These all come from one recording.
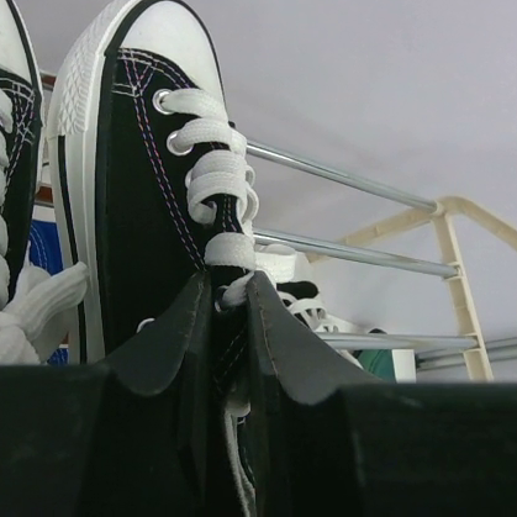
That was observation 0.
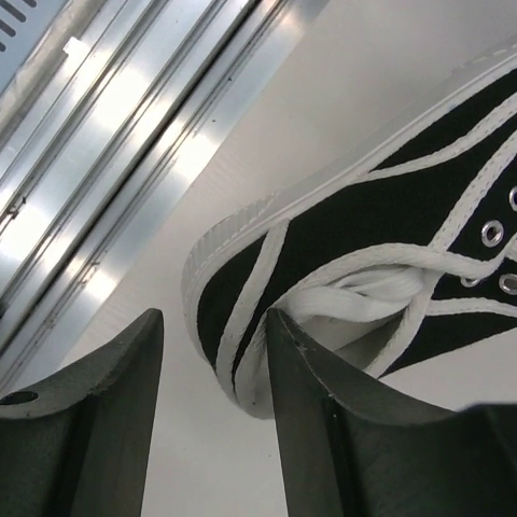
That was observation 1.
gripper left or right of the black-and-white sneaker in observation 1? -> left
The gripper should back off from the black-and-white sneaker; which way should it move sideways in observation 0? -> right
